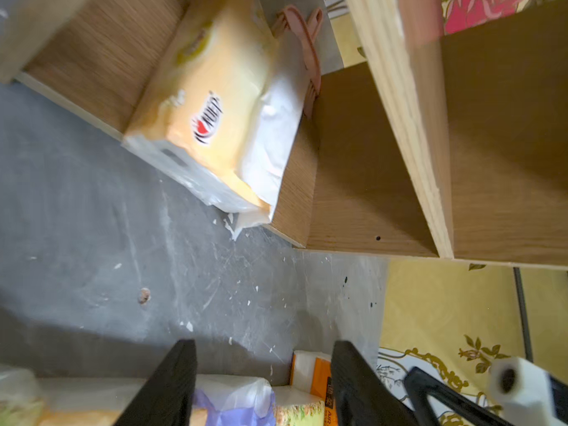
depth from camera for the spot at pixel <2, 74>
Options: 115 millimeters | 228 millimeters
115 millimeters
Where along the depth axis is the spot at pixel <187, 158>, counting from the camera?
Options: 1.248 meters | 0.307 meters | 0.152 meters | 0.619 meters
0.152 meters
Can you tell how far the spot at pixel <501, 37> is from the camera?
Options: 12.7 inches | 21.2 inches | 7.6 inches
12.7 inches
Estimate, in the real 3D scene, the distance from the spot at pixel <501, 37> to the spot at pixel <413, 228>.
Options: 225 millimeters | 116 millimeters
225 millimeters
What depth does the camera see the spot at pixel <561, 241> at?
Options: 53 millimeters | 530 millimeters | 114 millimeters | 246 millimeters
246 millimeters
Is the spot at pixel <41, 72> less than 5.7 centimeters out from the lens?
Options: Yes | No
No
